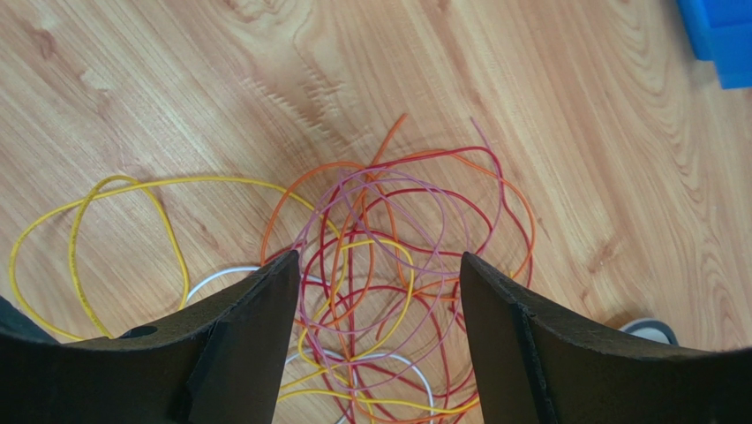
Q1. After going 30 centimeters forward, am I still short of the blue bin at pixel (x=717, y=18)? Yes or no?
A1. no

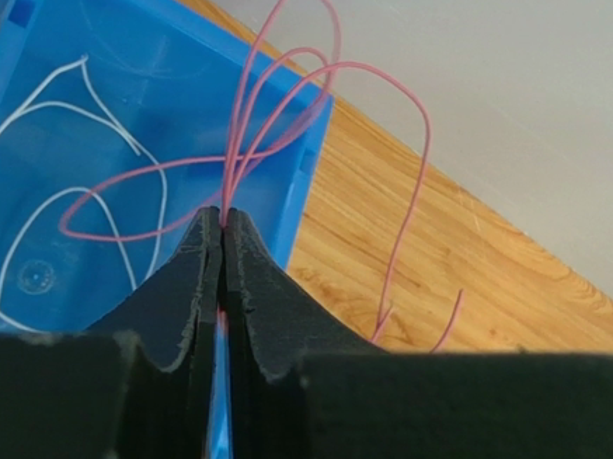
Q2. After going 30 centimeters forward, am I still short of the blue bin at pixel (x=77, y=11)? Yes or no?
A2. no

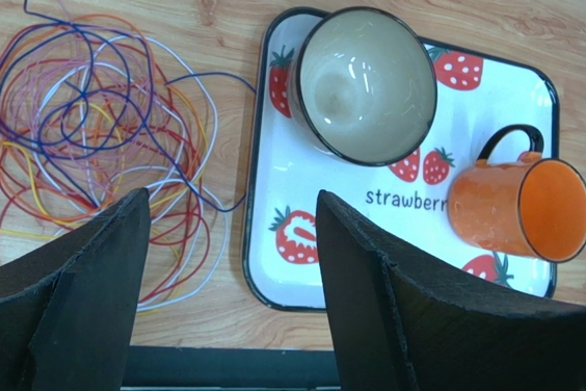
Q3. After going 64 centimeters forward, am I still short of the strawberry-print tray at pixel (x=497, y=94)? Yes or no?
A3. no

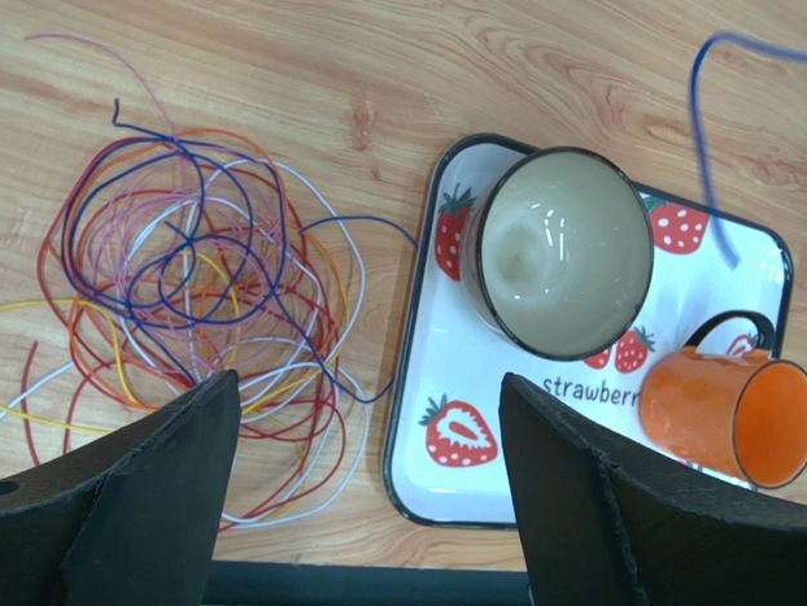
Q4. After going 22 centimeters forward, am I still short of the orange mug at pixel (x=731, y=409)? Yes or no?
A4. no

